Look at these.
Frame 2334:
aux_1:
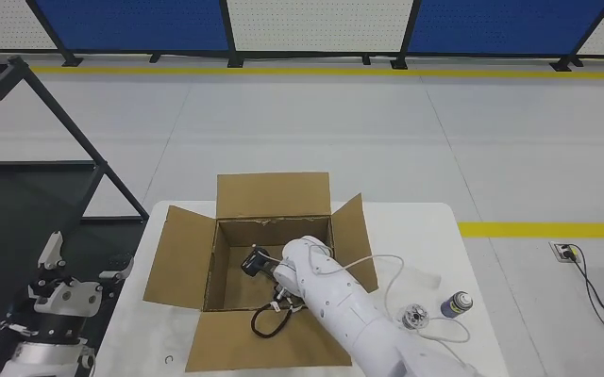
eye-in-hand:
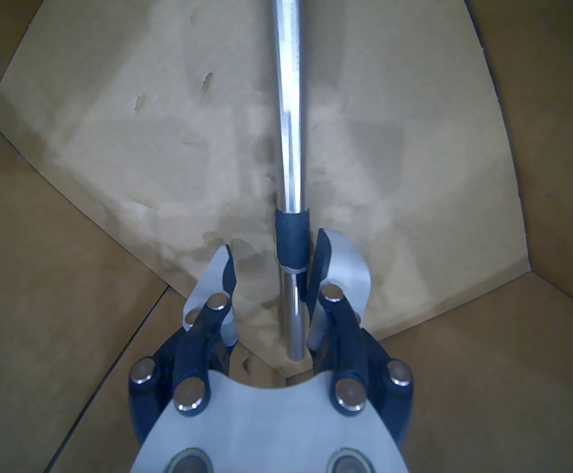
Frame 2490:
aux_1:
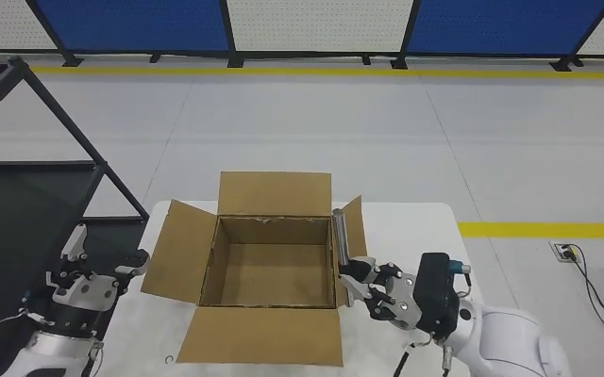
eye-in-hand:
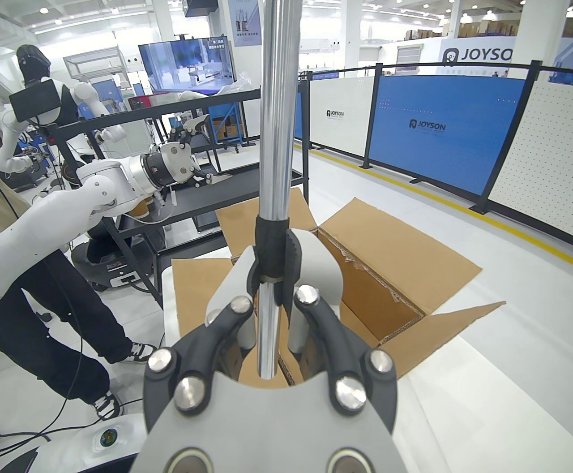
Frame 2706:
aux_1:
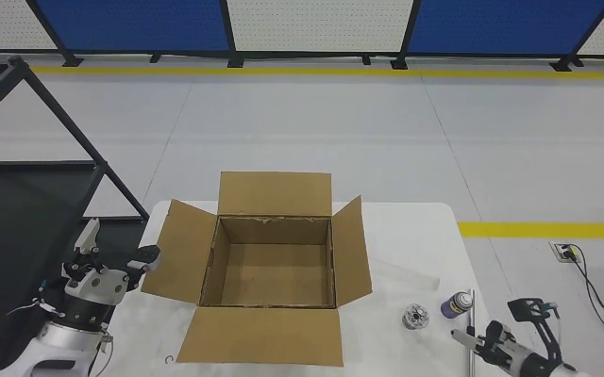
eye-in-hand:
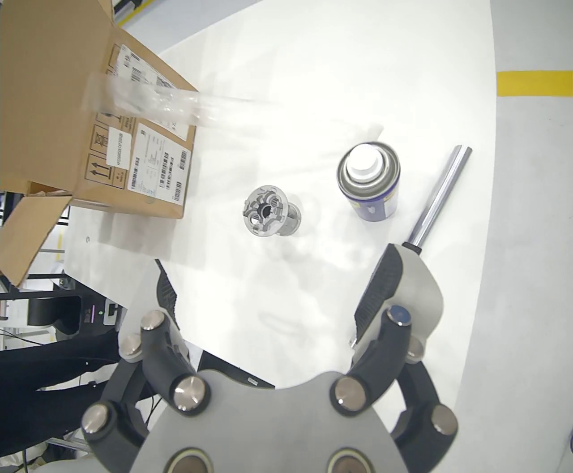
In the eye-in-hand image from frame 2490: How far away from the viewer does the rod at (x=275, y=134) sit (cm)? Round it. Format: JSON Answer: {"answer_cm": 9}
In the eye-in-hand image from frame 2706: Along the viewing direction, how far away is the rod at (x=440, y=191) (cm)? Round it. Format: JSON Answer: {"answer_cm": 21}
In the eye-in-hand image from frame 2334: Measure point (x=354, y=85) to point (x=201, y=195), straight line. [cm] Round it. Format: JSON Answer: {"answer_cm": 10}
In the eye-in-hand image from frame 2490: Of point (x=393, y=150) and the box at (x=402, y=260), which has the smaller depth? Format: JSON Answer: {"answer": "box at (x=402, y=260)"}
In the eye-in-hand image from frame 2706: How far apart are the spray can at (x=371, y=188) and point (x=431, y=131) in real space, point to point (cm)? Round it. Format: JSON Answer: {"answer_cm": 14}
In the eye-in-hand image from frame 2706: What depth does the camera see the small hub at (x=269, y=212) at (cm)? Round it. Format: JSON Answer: {"answer_cm": 24}
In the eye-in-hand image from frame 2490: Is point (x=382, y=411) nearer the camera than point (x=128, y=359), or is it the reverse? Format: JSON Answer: {"answer": "point (x=382, y=411)"}
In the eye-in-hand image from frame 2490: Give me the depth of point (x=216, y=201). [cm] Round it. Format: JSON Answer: {"answer_cm": 81}
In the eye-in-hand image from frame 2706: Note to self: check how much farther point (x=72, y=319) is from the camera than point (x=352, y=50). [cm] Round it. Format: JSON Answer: {"answer_cm": 102}
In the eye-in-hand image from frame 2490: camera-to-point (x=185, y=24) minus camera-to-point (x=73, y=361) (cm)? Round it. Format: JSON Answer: {"answer_cm": 226}
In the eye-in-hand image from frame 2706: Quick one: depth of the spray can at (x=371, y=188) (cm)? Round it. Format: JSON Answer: {"answer_cm": 15}
